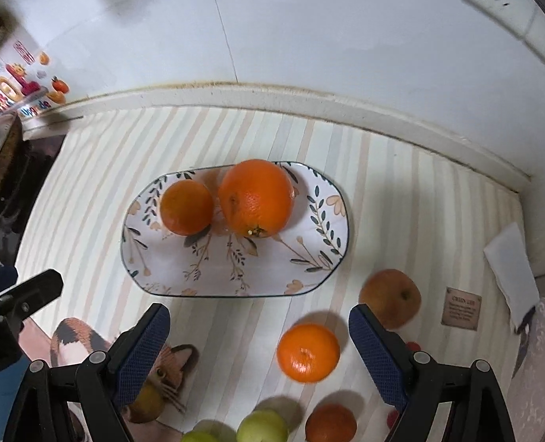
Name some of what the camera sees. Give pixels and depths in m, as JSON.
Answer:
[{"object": "loose orange", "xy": [308, 353], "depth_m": 0.198}, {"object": "plate", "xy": [157, 264], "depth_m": 0.276}]

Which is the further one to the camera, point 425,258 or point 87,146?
point 87,146

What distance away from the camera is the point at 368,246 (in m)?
0.276

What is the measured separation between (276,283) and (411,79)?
0.999 feet

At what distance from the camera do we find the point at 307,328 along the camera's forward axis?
8.41 inches

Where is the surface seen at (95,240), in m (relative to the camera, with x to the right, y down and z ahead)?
(-0.274, 0.025, 0.307)

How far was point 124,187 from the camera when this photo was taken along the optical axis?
1.101ft

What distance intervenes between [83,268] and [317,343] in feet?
1.154

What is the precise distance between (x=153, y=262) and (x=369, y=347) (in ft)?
0.882

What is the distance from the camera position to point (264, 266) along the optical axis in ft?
0.880

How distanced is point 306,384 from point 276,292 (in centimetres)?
11.4

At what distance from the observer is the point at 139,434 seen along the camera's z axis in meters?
0.198

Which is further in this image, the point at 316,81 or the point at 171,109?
the point at 171,109

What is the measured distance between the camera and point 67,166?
377 mm

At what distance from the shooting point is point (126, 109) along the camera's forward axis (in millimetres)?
408

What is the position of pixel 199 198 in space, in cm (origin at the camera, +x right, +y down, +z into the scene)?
(-7.8, -2.5, 25.6)

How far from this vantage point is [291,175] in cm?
29.5
